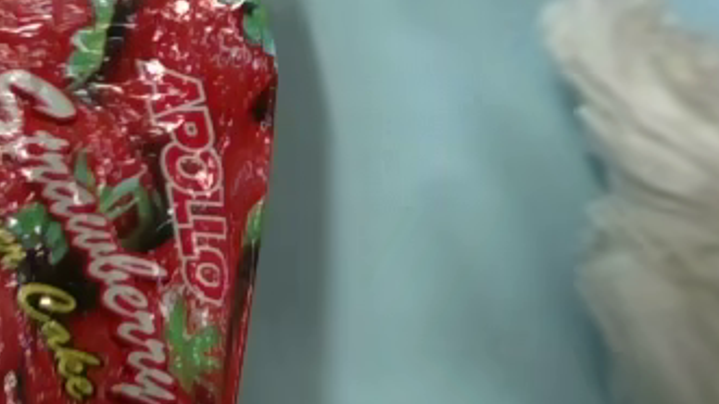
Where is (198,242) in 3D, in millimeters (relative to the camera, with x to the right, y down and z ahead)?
(-21, 5, 90)

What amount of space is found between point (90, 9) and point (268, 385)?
0.06m

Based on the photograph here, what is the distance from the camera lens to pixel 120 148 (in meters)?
0.09

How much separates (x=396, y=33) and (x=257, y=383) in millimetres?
58

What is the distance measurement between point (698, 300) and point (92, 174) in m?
0.09

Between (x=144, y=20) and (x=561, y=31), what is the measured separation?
63 millimetres

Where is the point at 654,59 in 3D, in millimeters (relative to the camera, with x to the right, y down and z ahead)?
(42, -21, 112)

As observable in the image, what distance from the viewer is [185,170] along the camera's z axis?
8.9 cm

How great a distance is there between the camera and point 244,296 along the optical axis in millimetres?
90

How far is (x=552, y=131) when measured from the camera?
0.376ft

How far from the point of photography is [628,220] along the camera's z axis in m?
0.11

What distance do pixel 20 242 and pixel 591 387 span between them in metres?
0.09

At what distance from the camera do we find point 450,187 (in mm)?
113

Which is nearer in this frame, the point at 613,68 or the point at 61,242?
the point at 61,242

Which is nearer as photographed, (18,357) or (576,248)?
(18,357)

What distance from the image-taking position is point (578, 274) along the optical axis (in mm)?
114

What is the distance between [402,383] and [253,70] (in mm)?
54

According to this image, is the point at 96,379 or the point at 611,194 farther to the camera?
the point at 611,194

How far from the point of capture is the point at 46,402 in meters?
0.09

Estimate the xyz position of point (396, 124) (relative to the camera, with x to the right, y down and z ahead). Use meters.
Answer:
(0.005, -0.012, 0.111)

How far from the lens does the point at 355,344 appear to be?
0.364ft
